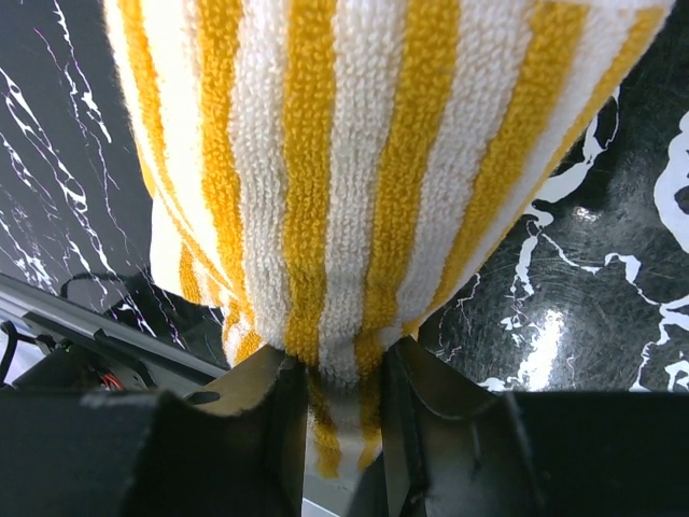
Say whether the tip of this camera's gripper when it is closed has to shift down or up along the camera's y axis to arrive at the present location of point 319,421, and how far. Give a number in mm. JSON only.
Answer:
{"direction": "down", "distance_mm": 28}

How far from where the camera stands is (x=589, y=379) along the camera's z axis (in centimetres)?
17.0

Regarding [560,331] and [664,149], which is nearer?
[664,149]

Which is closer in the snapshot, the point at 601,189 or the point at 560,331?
the point at 601,189

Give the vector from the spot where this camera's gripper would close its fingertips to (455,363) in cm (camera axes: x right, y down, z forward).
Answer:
(5.3, 2.8, 5.1)

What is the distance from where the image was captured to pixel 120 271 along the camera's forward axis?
0.314 m

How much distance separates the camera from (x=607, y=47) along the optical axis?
2.90 inches

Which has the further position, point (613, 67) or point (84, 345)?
point (84, 345)

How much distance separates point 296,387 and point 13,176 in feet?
1.081

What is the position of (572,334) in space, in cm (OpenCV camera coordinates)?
(8.6, 2.7, 16.1)

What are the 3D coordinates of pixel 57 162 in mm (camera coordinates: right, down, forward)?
(-185, -64, 265)

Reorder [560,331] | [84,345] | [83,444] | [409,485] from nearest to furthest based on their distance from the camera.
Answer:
1. [83,444]
2. [409,485]
3. [560,331]
4. [84,345]

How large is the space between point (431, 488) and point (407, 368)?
0.100ft

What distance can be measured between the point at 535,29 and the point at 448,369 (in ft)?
0.219

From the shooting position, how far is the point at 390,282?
9.7 centimetres

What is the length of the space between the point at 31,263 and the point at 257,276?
15.94 inches

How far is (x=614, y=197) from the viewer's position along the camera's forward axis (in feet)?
0.415

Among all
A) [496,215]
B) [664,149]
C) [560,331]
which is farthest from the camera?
[560,331]

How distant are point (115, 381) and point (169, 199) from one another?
1.395 ft

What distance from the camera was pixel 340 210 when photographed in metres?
0.086

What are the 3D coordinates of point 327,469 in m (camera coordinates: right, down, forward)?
(-0.007, 0.068, 0.139)

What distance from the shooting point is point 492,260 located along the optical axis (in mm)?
159

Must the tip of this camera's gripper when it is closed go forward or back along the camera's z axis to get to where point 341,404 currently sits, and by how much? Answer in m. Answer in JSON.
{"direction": "back", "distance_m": 0.029}

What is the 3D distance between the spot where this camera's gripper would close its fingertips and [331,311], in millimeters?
49

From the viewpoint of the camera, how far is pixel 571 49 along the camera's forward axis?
0.072 m

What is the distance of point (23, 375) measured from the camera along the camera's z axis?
1.333ft
